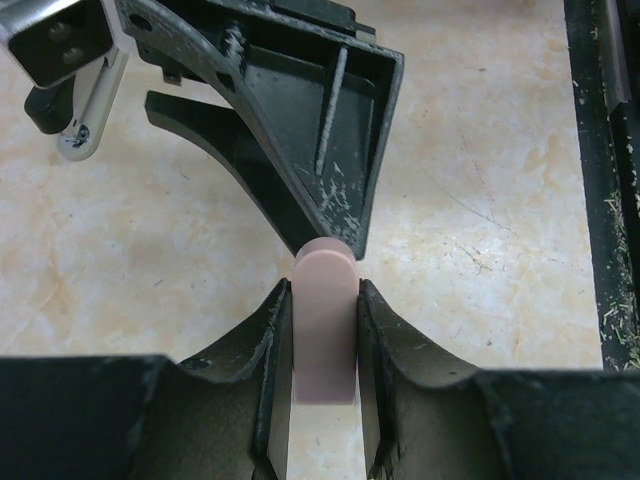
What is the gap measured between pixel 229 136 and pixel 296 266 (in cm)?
10.6

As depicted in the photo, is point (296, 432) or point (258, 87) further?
point (296, 432)

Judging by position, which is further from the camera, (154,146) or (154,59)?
(154,146)

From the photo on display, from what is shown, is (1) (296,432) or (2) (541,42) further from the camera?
(2) (541,42)

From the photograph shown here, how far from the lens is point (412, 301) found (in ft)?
1.04

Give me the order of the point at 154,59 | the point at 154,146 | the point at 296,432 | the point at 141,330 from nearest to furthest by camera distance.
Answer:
1. the point at 154,59
2. the point at 296,432
3. the point at 141,330
4. the point at 154,146

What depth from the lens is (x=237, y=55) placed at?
5.28 inches

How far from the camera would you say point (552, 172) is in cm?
34.6

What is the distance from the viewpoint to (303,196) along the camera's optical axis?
145mm

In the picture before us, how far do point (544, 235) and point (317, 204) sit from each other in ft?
0.86

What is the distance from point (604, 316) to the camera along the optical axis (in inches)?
12.52

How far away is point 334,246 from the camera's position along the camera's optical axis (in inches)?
4.95

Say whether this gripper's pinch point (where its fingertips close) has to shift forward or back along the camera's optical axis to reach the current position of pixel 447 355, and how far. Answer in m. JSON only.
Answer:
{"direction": "back", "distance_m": 0.070}

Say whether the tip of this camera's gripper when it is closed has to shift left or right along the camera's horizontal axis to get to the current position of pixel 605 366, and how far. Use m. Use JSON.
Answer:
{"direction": "right", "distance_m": 0.023}

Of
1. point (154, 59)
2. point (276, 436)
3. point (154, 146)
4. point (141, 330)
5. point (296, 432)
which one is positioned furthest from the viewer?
point (154, 146)

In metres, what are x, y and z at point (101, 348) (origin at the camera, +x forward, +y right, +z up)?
(0.316, -0.182, -0.088)

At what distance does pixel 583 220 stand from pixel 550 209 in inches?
1.11

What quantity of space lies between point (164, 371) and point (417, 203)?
0.32 meters

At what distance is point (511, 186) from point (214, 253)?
0.875 ft

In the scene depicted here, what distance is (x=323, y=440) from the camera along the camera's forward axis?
28.8 centimetres

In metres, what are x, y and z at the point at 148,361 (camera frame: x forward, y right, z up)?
(0.035, -0.016, -0.011)

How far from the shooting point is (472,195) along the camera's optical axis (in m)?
0.34

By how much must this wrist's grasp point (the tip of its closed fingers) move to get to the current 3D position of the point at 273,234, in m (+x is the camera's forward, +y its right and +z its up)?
(0.190, -0.046, 0.024)

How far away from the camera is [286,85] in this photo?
5.80 inches

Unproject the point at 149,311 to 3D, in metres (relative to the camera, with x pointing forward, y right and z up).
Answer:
(0.323, -0.146, -0.059)

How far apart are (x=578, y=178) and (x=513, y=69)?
126mm

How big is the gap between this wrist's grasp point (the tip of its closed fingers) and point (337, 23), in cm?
10.5
